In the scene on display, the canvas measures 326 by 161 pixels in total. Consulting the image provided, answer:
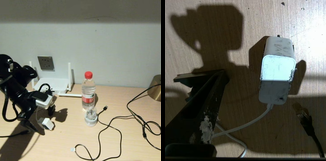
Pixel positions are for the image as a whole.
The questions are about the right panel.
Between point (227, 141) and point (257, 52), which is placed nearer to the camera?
point (257, 52)

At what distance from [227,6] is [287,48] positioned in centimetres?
8.8

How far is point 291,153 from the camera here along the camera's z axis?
222 mm

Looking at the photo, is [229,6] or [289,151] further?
[289,151]

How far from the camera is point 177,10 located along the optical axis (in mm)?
185

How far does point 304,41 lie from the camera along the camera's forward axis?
175 mm

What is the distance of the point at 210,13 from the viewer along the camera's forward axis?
0.18m

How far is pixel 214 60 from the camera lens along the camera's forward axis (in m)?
0.20

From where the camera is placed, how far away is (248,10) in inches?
6.80

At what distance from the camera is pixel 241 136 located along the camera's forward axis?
230mm

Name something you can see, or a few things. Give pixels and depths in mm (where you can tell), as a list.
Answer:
- adapter (277, 71): 130 mm
- ethernet cable (304, 116)

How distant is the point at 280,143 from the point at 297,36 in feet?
0.53

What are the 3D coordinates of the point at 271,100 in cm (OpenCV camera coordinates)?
(2.6, 1.9, 14.1)

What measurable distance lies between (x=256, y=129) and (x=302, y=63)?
0.12 meters

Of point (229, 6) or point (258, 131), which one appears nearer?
point (229, 6)

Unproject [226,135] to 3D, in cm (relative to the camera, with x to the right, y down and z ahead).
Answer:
(-2.8, 8.6, 23.4)

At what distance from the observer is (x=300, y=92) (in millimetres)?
193

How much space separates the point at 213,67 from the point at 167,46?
0.06m
